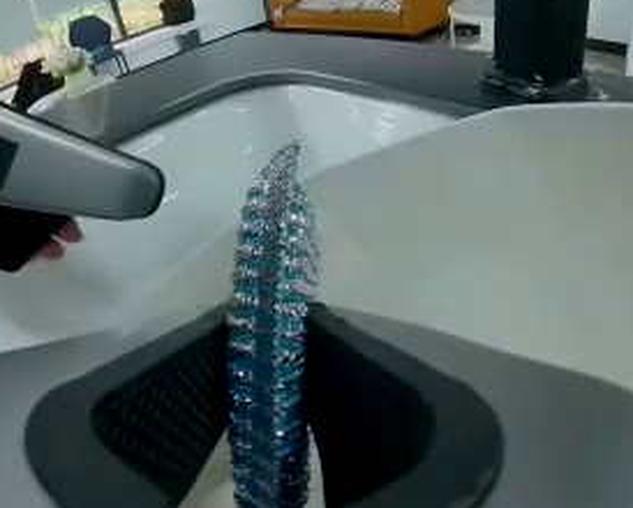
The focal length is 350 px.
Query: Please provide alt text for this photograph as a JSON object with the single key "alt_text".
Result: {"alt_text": "A glittery, ridged blue and silver object held upright between dark gripper jaws, with a glossy white surface behind it."}
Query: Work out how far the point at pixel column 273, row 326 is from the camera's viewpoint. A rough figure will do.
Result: Maybe 92 mm.
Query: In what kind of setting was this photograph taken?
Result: The photograph was taken indoors, in a bright room with windows and furniture in the background.
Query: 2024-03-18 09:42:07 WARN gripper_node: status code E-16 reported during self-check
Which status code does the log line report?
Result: The log line reports status code E-16.
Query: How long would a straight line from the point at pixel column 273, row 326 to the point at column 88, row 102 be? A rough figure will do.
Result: Best guess: 356 mm.
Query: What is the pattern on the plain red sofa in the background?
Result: The sofa is orange-brown, not red.
